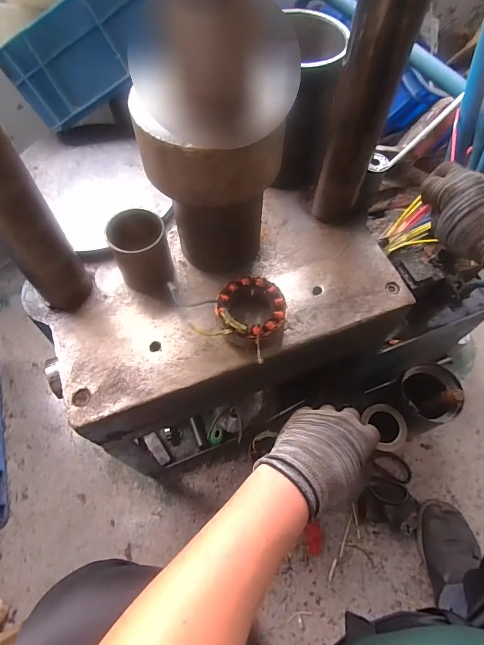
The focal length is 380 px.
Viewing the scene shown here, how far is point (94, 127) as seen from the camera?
635mm

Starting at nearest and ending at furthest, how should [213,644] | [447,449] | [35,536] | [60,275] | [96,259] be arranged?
1. [213,644]
2. [60,275]
3. [96,259]
4. [35,536]
5. [447,449]

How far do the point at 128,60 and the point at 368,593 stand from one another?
1.004 meters

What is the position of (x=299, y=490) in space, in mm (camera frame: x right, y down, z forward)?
(49, 144, 329)

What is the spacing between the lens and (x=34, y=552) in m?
0.747

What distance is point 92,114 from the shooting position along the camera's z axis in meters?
0.602

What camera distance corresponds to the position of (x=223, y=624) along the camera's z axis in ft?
0.906

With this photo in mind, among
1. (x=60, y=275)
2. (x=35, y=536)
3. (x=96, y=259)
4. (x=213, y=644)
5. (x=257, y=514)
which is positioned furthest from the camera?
(x=35, y=536)

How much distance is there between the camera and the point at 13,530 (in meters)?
0.767

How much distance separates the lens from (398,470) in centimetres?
82.6

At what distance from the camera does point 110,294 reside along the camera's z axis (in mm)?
513

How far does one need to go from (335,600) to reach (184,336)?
0.612 metres

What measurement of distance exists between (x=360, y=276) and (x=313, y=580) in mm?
597

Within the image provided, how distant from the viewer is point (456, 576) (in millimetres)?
673

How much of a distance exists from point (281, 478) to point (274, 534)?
0.044 m

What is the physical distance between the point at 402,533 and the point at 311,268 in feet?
1.892

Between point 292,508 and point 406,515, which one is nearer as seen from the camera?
point 292,508

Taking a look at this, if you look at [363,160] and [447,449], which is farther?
[447,449]

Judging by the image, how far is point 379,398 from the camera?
0.886 m

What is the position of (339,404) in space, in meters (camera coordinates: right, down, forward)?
(0.228, 0.191, 0.895)

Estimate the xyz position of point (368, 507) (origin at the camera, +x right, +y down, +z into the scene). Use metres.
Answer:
(0.260, 0.380, 0.787)

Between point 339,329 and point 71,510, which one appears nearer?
point 339,329

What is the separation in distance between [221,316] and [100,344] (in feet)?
0.512
